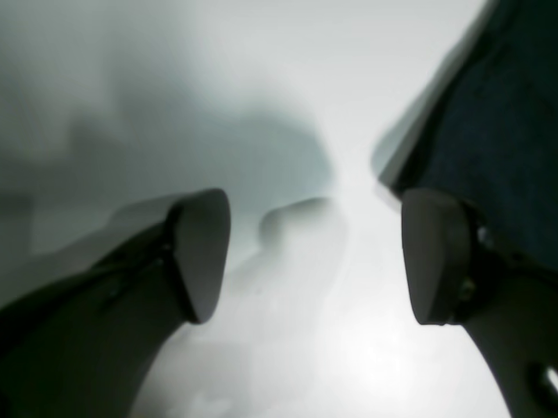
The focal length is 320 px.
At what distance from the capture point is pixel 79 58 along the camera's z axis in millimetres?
134

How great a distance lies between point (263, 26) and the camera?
0.149m

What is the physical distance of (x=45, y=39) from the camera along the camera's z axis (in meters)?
0.133

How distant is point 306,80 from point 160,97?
64mm

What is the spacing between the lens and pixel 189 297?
0.282 feet

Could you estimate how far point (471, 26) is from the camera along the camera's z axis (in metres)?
0.163

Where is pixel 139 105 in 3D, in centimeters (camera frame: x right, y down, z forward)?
(-5.6, -4.2, 13.7)

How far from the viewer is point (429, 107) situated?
158mm

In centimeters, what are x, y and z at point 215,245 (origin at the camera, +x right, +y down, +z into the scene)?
(-1.9, 1.1, 10.1)

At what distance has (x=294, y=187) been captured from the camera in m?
0.147

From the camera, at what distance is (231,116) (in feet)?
0.469

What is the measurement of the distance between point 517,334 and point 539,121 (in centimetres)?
17.2

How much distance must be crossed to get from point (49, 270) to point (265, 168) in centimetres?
9.2

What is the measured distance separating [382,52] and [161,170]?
0.121 metres

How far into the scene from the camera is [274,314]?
0.147 meters

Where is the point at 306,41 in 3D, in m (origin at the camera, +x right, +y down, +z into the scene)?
(0.013, -0.080, 0.151)

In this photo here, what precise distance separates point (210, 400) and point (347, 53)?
0.174 metres

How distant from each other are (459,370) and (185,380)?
5.49 inches
